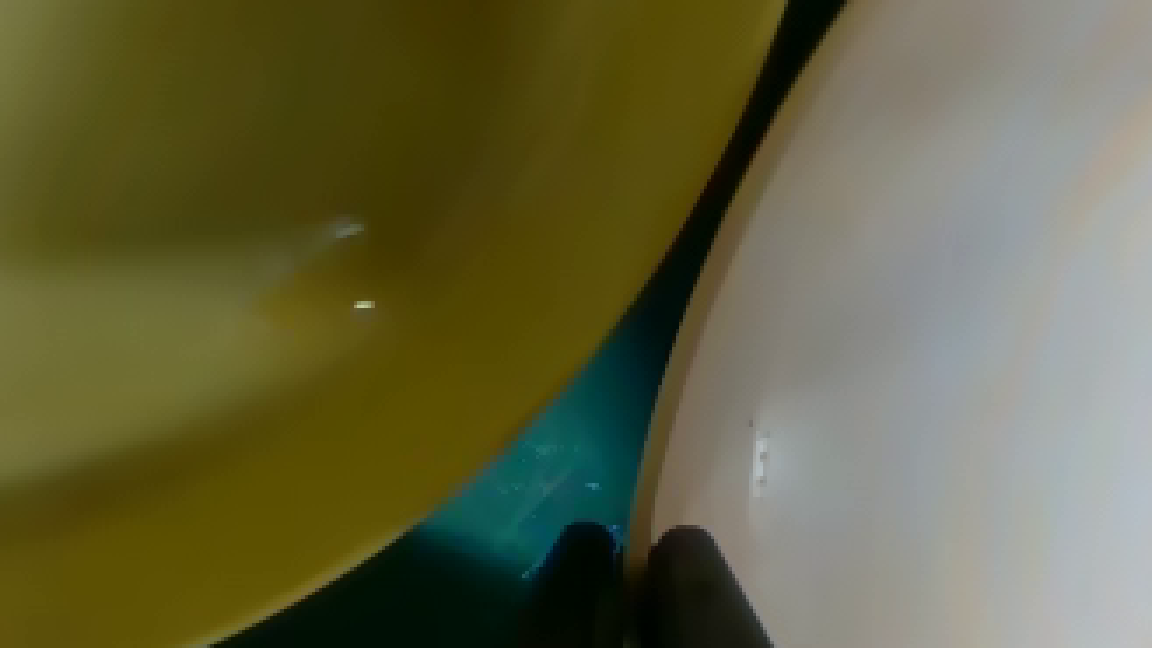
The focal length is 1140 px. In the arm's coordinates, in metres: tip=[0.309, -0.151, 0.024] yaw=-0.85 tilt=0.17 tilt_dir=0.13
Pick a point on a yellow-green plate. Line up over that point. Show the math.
Yellow-green plate: at (36, 71)
Going straight down, the gripper lands at: (601, 417)
Gap right in the image ≈ -0.049 m
Gap up in the image ≈ 0.039 m
Image right, in the arm's axes = (cos(yaw), sin(yaw)) = (cos(-0.85), sin(-0.85)) = (0.660, -0.751)
Image up, in the arm's axes = (-sin(yaw), cos(yaw)) = (0.751, 0.660)
Move = gap right × image right + gap up × image up = -0.049 × (0.660, -0.751) + 0.039 × (0.751, 0.660) = (-0.003, 0.063) m
Target = tip + move = (0.309, -0.151) + (-0.003, 0.063) = (0.306, -0.088) m
Length of the move = √((-0.003)² + 0.063²) = 0.063 m
Lined up already (within 0.02 m)? 0.063 ≥ 0.02, so no
